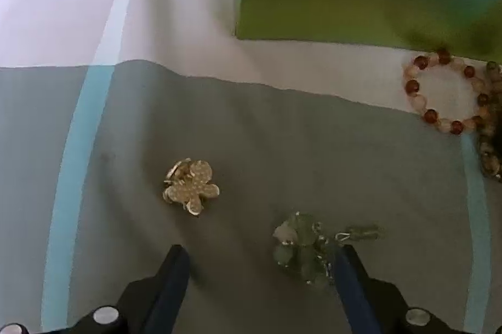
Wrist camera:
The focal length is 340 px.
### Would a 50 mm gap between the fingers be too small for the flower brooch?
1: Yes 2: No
2

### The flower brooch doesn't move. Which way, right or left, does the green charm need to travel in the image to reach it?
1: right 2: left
2

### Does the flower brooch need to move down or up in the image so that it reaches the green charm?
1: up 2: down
2

